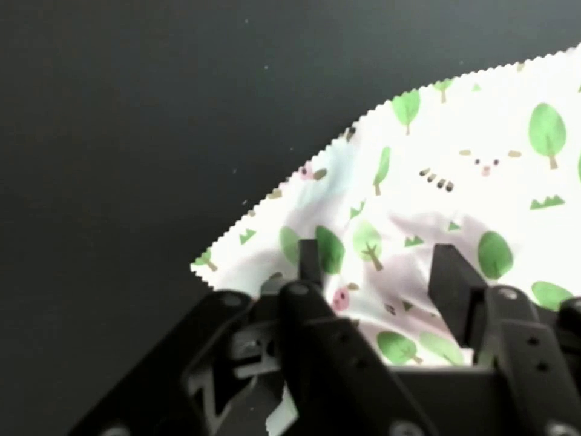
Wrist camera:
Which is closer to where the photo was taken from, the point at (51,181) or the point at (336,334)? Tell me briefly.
Looks like the point at (336,334).
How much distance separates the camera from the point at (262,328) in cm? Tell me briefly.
It's roughly 11.6 centimeters from the lens.
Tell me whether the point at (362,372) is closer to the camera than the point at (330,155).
Yes.
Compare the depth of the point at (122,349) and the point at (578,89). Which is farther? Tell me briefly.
The point at (122,349) lies farther out.
